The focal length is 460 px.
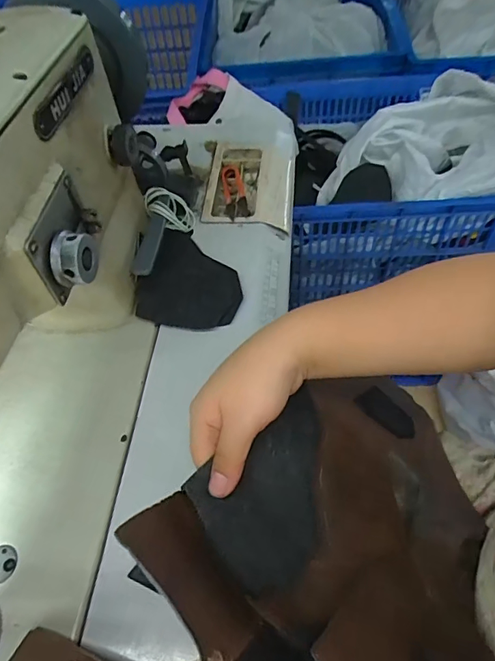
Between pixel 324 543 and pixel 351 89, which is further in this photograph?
pixel 351 89

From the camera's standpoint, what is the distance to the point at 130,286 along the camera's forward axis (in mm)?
453

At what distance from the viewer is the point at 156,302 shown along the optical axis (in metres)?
0.466

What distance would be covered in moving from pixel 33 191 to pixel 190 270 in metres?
0.206

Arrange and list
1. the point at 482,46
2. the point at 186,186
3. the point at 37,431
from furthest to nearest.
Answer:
1. the point at 482,46
2. the point at 186,186
3. the point at 37,431

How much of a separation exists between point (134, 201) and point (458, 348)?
339 millimetres

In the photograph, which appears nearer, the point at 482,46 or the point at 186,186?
the point at 186,186

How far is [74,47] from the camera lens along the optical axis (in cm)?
34.3

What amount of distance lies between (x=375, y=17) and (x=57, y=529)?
1418mm

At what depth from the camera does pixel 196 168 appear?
58.8 centimetres

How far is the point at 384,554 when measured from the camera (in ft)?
1.073

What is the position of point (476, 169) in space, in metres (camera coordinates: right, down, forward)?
(0.354, -0.250, 0.720)

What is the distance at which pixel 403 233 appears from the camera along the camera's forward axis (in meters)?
0.785

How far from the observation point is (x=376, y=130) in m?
0.798

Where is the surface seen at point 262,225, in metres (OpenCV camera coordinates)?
(0.017, -0.118, 0.523)

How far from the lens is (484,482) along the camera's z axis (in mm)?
473

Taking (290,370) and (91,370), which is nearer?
(290,370)

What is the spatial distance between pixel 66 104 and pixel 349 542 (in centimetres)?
36.9

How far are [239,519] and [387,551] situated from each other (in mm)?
108

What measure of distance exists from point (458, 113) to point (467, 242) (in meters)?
0.225

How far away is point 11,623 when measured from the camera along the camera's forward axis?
1.031 feet

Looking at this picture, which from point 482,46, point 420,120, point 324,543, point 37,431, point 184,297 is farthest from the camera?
point 482,46

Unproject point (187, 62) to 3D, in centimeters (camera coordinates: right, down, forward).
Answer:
(-20.2, -89.9, 154.9)
